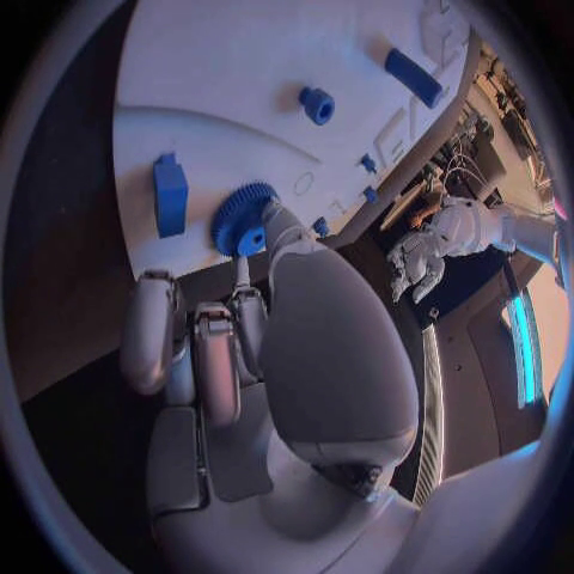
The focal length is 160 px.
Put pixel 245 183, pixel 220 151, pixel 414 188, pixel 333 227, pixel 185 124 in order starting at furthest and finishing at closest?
1. pixel 414 188
2. pixel 333 227
3. pixel 245 183
4. pixel 220 151
5. pixel 185 124

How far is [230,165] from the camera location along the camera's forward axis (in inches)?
3.26

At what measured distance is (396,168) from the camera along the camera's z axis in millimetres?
256

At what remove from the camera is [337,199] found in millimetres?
215

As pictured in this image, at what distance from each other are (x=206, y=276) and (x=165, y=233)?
119 mm

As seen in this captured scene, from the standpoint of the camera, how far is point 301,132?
78 millimetres

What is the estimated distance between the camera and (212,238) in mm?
120

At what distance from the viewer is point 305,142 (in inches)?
3.43

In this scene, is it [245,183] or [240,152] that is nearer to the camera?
[240,152]

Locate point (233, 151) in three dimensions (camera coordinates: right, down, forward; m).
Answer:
(-0.027, -0.061, 0.077)

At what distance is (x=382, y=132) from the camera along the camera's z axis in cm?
13.1

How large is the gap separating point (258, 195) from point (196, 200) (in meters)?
0.04

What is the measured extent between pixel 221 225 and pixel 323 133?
3.44 inches

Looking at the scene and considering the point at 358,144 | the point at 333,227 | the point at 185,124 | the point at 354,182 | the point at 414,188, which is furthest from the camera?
the point at 414,188

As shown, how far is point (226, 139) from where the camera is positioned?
68mm

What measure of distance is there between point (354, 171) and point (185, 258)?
0.21 metres

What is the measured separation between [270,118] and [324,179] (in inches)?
4.38

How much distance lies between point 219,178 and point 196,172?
0.051 ft

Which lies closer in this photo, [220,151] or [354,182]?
[220,151]

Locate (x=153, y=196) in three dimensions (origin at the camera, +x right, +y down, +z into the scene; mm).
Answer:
(-69, -39, 65)

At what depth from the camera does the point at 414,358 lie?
1.42 meters

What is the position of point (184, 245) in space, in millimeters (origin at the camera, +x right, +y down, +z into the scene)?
(-74, -25, 107)

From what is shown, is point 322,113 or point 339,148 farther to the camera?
point 339,148
